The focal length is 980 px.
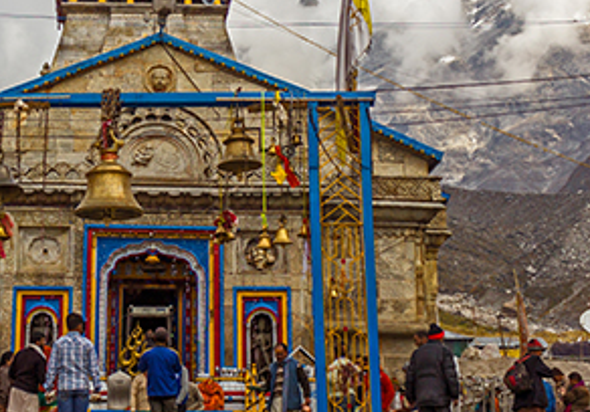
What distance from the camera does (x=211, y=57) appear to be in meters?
22.4

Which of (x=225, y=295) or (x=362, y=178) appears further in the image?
(x=225, y=295)

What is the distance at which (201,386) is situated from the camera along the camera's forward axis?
54.0 ft

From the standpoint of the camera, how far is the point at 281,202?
2099 cm

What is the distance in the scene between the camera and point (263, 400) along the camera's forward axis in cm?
1548

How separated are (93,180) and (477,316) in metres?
70.9

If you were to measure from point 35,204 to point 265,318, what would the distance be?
17.6 feet

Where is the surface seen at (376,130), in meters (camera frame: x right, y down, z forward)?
(1.75, -1.65, 21.65)

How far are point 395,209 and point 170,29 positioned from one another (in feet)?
41.5

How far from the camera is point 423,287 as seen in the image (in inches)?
871

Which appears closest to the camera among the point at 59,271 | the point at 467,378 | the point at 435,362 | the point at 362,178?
the point at 362,178

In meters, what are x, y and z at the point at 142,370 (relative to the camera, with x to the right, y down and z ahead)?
(-1.92, 2.07, 12.34)

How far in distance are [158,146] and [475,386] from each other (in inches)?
652

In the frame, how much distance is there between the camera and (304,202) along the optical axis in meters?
20.5

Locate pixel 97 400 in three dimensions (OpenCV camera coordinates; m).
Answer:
(-2.88, 2.86, 14.31)

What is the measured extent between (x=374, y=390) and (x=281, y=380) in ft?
14.6

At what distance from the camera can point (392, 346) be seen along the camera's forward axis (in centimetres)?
2131

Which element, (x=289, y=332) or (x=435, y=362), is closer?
(x=435, y=362)

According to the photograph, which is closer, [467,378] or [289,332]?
[289,332]

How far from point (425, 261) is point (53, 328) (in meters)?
8.36

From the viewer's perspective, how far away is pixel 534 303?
8246 cm

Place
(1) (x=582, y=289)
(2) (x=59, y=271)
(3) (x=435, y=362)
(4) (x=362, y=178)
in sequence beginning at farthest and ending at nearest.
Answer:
(1) (x=582, y=289), (2) (x=59, y=271), (3) (x=435, y=362), (4) (x=362, y=178)

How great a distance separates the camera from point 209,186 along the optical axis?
68.5ft
